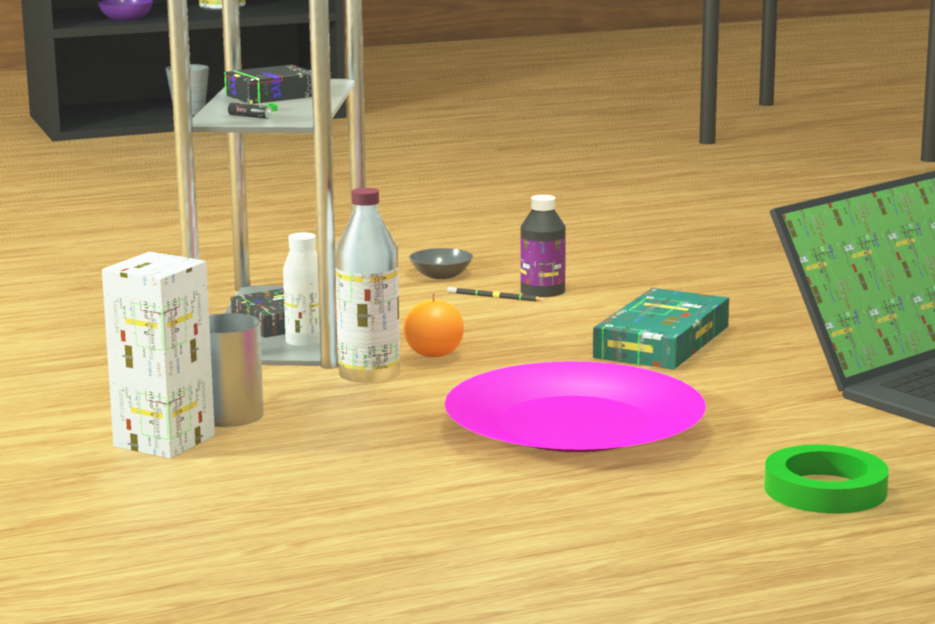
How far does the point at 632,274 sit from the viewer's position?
249.4 cm

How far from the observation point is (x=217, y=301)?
238.9 centimetres

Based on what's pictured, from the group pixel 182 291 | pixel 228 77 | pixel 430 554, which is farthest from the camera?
pixel 228 77

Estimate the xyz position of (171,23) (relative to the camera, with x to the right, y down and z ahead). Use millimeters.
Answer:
(-316, -307, 2030)

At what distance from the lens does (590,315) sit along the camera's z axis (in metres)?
2.32

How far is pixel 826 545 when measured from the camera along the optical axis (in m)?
1.66

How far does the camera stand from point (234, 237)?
241.0cm

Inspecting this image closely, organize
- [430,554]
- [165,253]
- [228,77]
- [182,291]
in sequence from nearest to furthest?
[430,554] → [182,291] → [228,77] → [165,253]

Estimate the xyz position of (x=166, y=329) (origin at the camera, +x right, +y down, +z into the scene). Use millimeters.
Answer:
(-290, 17, 1835)

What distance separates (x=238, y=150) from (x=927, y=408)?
917mm

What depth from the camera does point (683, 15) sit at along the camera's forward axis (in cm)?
459.3

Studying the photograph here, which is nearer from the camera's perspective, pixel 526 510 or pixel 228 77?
pixel 526 510

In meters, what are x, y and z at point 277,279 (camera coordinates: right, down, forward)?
(-0.247, -0.042, 2.483)

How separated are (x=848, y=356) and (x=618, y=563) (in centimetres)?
52.5

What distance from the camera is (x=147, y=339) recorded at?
6.048 ft

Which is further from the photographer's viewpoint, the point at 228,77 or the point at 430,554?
the point at 228,77

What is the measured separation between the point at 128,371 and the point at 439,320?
1.333ft

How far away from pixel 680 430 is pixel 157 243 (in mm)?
1044

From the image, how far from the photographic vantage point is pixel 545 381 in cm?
204.6

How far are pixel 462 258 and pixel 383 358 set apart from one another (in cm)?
45.7

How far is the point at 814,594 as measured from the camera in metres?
1.57

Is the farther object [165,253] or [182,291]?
[165,253]

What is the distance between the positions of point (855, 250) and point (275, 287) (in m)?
0.75
